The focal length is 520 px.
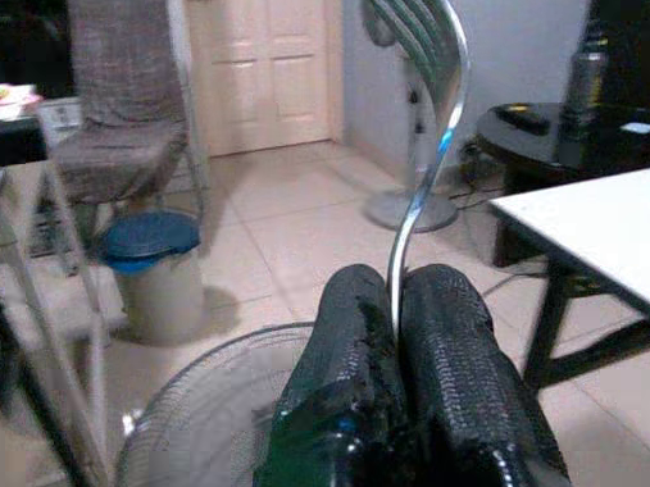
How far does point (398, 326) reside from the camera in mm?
84

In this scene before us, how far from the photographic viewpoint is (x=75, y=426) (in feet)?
2.855

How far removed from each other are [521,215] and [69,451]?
0.732 meters

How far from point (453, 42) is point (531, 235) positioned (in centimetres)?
45.3

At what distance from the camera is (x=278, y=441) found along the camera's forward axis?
6.3cm

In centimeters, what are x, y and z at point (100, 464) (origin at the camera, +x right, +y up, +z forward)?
(-37.9, -37.5, 90.0)

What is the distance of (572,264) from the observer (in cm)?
46.6

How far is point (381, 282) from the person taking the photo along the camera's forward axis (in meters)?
0.089

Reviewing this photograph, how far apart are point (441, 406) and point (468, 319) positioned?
0.017 metres

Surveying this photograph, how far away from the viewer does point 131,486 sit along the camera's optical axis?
546 mm

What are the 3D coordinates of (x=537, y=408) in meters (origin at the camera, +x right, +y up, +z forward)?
(0.027, -0.021, 0.064)

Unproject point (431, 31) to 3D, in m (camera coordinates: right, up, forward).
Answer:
(0.022, 0.043, 0.103)

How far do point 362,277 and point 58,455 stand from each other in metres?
0.862

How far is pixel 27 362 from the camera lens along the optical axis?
29.51 inches

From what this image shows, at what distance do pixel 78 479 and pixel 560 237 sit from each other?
0.784 metres

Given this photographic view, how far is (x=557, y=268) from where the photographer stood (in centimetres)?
49.6

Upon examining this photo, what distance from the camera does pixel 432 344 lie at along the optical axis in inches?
2.77
